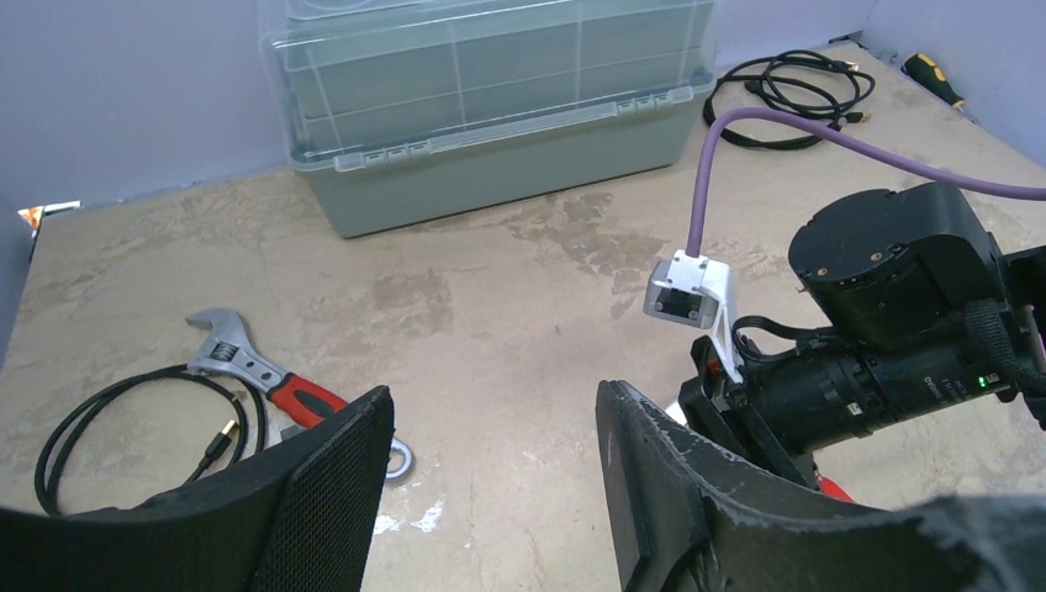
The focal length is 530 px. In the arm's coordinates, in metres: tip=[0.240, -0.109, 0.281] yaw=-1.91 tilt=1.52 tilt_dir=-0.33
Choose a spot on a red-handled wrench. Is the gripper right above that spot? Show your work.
Red-handled wrench: pixel (227, 357)
Spot straight below the gripper: (525, 587)
Error right in the image: about -0.257 m
Error up in the image: about 0.173 m
Image right, in the arm's axes = (cos(yaw), sin(yaw)) = (cos(-1.91), sin(-1.91)) = (-0.333, -0.943)
Image up, in the arm's axes = (-sin(yaw), cos(yaw)) = (0.943, -0.333)
Move = error right * image right + error up * image up = -0.257 * (-0.333, -0.943) + 0.173 * (0.943, -0.333) = (0.249, 0.185) m
Goal = tip + move = (0.240, -0.109) + (0.249, 0.185) = (0.489, 0.076) m
Length of the move = sqrt(0.249^2 + 0.185^2) = 0.310 m
Lined up (within 0.02 m)? 0.310 >= 0.02, so no
